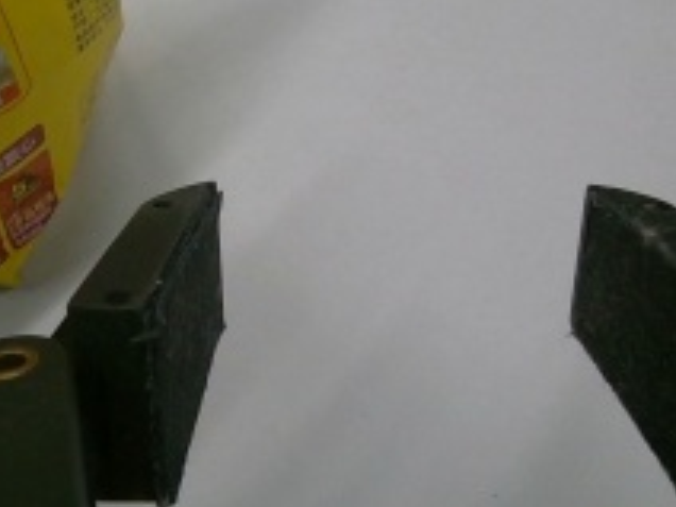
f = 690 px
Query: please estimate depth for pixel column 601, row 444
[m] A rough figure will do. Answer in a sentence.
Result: Along the camera's viewing axis, pixel column 601, row 444 is 0.19m out.
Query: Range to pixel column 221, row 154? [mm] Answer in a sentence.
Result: From the lens, pixel column 221, row 154 is about 211mm away.
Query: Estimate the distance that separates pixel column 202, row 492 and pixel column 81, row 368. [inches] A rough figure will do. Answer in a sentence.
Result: The distance of pixel column 202, row 492 from pixel column 81, row 368 is about 4in.
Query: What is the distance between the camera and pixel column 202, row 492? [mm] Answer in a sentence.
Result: Pixel column 202, row 492 is at a depth of 168mm.
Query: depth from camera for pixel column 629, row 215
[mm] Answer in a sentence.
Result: Along the camera's viewing axis, pixel column 629, row 215 is 93mm out.
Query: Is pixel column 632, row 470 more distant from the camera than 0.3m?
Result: no
